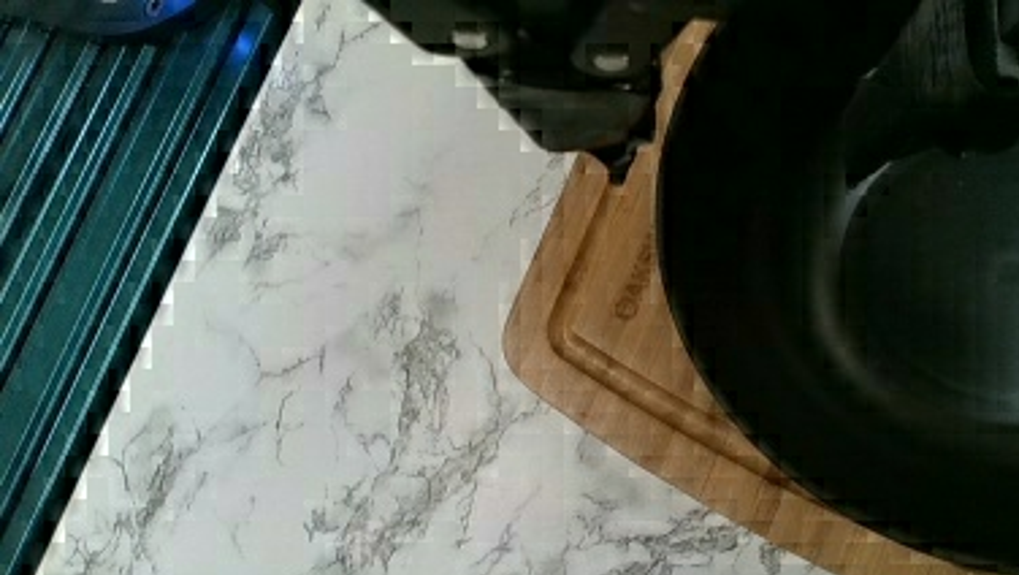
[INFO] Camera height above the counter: 0.269 m
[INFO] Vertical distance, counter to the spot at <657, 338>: 0.018 m
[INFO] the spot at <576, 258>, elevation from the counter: 0.019 m
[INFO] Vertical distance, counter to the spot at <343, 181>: 0.000 m
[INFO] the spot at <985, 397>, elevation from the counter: 0.015 m
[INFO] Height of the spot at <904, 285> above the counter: 0.016 m
